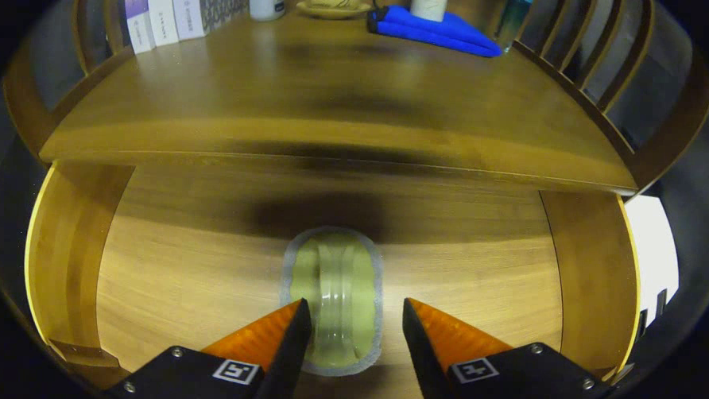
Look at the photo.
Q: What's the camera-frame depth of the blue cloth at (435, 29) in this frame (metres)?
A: 0.192m.
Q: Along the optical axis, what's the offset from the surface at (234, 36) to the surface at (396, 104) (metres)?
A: -0.047m.
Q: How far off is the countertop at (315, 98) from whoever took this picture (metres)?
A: 0.131m.
